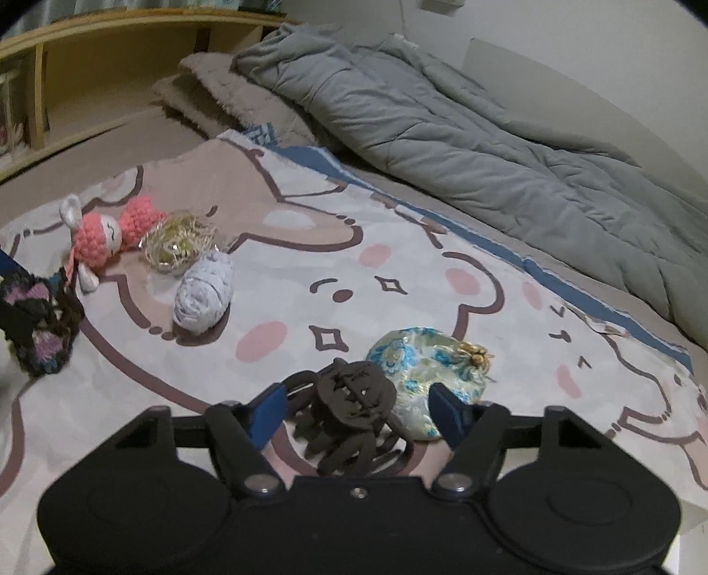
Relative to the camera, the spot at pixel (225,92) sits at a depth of 53.9 cm.
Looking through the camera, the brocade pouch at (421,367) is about 23.6 cm away.
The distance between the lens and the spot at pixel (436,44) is 84.3 cm.
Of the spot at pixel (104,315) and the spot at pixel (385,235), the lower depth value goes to the spot at pixel (104,315).
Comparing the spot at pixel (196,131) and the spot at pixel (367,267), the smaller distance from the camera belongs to the spot at pixel (367,267).
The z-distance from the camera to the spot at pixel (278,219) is 39.1 cm.
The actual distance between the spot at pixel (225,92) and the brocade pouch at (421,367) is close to 66.8 cm.
